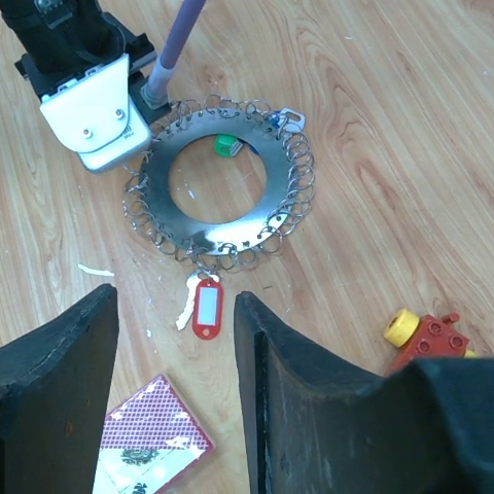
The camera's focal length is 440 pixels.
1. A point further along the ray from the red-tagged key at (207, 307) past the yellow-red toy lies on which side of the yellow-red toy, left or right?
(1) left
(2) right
2
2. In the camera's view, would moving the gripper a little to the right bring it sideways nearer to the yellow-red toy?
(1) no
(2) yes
2
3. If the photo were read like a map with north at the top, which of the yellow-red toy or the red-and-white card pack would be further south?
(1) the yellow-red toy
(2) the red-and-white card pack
2
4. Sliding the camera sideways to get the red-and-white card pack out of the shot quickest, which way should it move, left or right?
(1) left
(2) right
2
